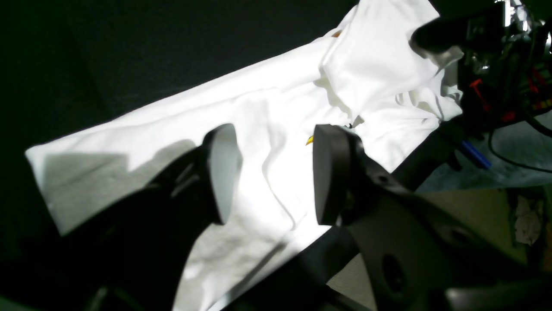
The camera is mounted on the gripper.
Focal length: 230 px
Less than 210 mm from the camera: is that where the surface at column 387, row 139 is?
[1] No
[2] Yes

1

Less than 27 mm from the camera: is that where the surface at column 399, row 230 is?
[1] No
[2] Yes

1

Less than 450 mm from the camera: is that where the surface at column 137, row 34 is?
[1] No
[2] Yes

2

